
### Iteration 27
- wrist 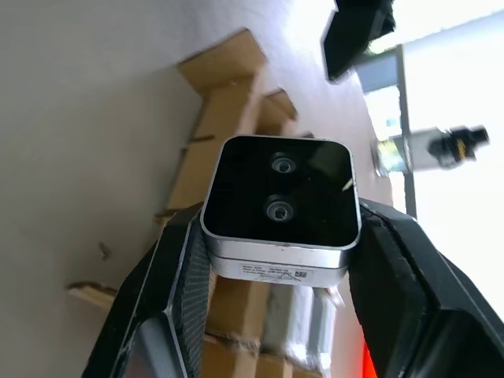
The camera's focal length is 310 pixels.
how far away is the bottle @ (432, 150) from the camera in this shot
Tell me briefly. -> Estimated at 59.3 centimetres.
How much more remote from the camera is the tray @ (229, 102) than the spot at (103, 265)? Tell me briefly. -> Roughly 5.9 centimetres.

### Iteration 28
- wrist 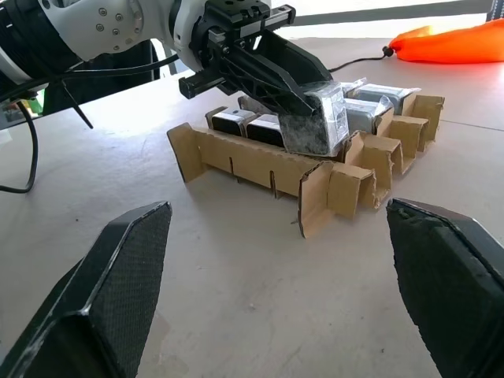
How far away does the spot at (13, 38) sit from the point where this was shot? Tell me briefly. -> Estimated at 22.1 centimetres.
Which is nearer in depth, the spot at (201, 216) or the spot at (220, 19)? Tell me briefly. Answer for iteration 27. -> The nearer one is the spot at (201, 216).
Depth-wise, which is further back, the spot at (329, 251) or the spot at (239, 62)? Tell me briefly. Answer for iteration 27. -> The spot at (239, 62), I'd say.
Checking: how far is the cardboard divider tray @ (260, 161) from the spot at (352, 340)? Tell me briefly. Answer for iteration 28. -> 14.2 centimetres
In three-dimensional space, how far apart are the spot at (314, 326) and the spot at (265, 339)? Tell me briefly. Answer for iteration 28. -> ~2.4 centimetres
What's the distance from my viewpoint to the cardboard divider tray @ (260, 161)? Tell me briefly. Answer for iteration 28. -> Its depth is about 24.3 centimetres.
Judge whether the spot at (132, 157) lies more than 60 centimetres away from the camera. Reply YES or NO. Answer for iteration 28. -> NO.
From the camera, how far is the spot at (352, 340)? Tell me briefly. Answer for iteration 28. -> Roughly 14.0 centimetres from the viewpoint.
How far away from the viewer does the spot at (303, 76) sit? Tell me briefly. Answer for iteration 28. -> About 21.7 centimetres from the camera.
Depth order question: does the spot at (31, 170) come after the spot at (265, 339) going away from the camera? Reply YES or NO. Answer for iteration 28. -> YES.
